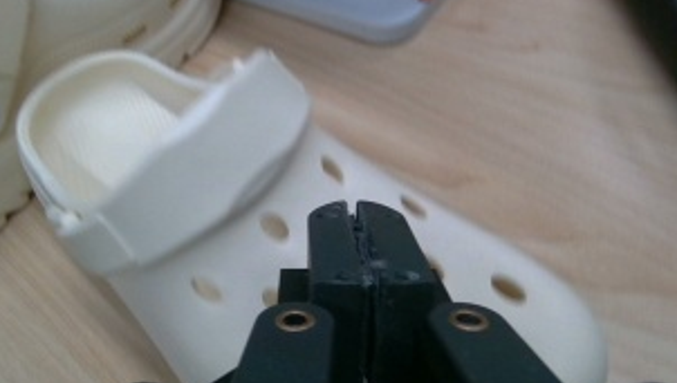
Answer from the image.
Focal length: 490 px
Now determine: pixel <39, 175> or pixel <344, 361>, which is farther from the camera?
Answer: Pixel <39, 175>
Which of the two, pixel <635, 272> or pixel <485, 106>, is further from the camera?
Answer: Pixel <485, 106>
Depth reading at pixel <81, 5>? Measure in m.
Answer: 0.236 metres
Estimate depth: pixel <534, 77>. Measure in m.
Answer: 0.265 metres
How far do you reckon pixel <12, 171> is from pixel <485, 106>? Measure in m.
Answer: 0.240 metres
What's the depth to pixel <12, 171>? Measure in m.
Answer: 0.232 metres
